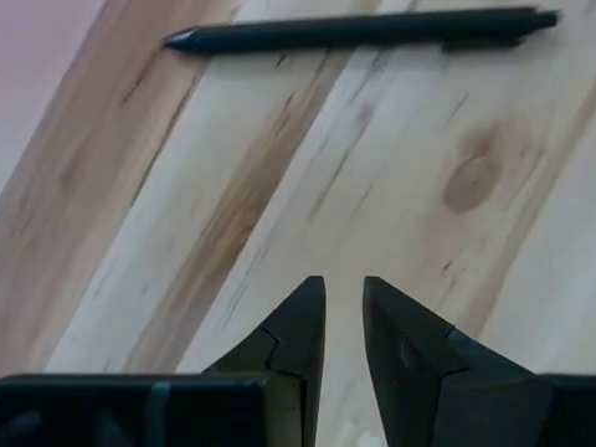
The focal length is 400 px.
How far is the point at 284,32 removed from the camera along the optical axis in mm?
146

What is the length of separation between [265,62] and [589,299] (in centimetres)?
16.0

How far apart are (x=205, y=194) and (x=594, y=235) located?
155mm

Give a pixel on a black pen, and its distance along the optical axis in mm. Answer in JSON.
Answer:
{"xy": [360, 30], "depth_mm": 146}

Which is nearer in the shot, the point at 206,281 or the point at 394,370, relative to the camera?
the point at 394,370

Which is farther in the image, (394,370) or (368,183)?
(368,183)

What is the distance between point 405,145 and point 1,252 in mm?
159

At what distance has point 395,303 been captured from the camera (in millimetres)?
86

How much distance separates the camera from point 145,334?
0.518 ft

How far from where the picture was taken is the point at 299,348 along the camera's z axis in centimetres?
6.7

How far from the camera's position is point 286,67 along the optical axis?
0.15 meters

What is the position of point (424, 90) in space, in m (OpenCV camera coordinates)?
(0.048, -0.051, 0.153)

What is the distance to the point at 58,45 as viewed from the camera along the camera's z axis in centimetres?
15.1

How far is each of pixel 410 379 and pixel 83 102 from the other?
0.15 m

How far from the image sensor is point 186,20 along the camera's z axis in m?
0.15

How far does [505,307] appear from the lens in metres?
0.16

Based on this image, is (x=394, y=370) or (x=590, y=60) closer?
(x=394, y=370)

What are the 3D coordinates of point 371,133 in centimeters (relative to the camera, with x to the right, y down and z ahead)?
(2.8, -3.4, 15.4)
